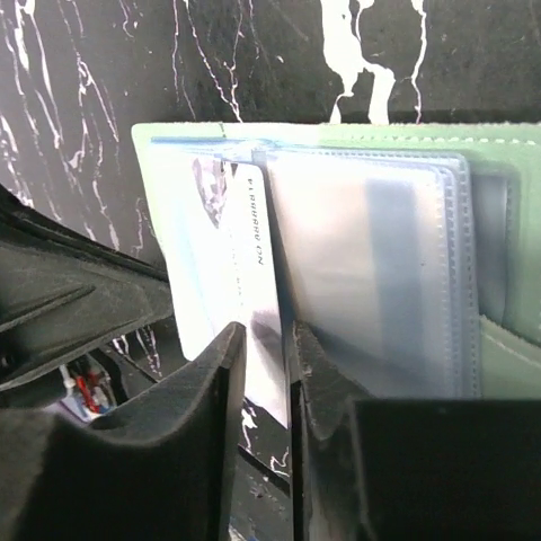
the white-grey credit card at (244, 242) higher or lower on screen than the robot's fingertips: higher
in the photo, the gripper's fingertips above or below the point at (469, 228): below
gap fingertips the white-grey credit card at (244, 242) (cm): 2.8
